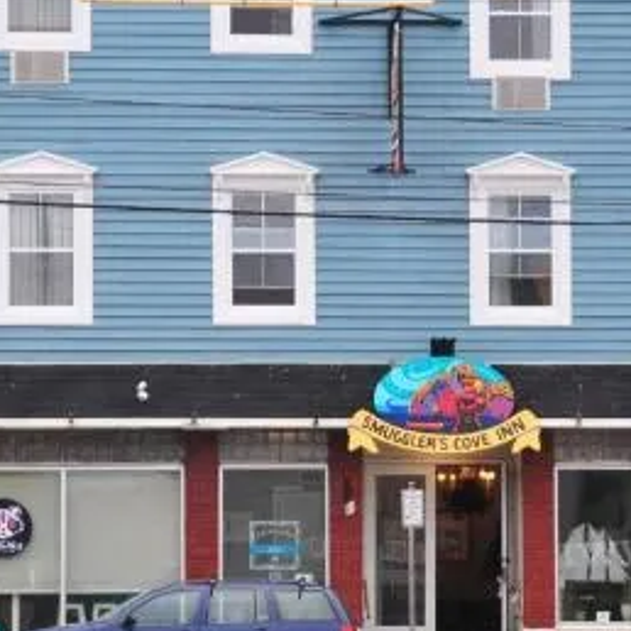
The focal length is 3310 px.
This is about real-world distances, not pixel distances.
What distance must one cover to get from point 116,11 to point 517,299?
6.35 meters

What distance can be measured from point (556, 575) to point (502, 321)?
11.0 ft

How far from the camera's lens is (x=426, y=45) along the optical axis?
1670 inches

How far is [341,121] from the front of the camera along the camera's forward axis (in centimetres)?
4235

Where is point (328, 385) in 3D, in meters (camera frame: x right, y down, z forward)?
(0.17, 0.88, 41.98)

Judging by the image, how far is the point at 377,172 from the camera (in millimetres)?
42262

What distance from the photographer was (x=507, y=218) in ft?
139

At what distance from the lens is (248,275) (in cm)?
4256

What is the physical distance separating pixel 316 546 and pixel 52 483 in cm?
350

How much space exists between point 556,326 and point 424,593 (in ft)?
12.9

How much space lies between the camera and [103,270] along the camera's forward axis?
139 feet

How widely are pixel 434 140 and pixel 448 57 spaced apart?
3.58 ft

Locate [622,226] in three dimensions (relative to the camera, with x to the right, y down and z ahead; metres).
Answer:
(3.95, -1.15, 42.58)

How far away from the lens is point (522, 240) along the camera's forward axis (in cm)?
4246

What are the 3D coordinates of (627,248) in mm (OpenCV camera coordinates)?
(4006, -864, 42552)

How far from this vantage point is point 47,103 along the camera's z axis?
42380 mm

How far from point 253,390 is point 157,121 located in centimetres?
369

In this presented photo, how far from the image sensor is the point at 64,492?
42.7 meters
